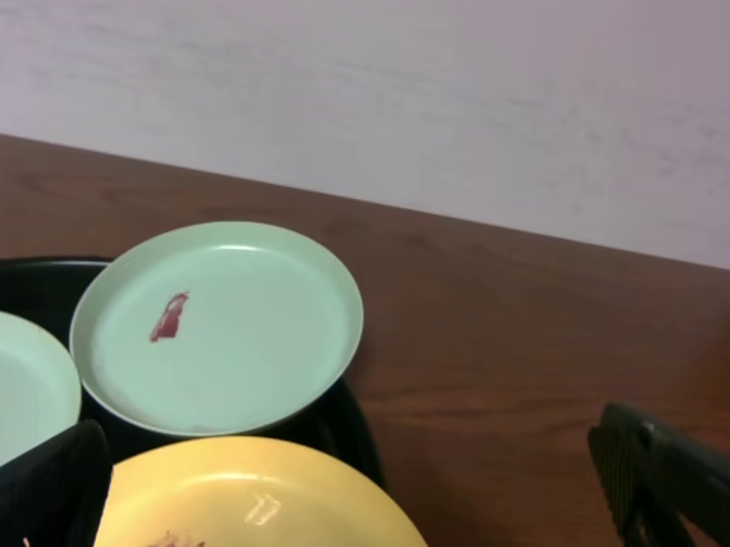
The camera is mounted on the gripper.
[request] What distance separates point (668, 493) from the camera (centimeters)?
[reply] 7.7 cm
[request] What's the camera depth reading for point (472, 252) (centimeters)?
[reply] 57.3 cm
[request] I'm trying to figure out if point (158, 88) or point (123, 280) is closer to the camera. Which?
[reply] point (123, 280)
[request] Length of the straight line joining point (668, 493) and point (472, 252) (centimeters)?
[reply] 50.5 cm
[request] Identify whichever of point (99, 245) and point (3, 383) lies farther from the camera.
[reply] point (99, 245)
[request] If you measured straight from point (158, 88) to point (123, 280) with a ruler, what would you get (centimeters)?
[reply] 29.7 cm
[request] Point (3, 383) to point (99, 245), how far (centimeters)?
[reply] 18.0 cm
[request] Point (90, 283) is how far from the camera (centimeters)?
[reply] 34.4 cm
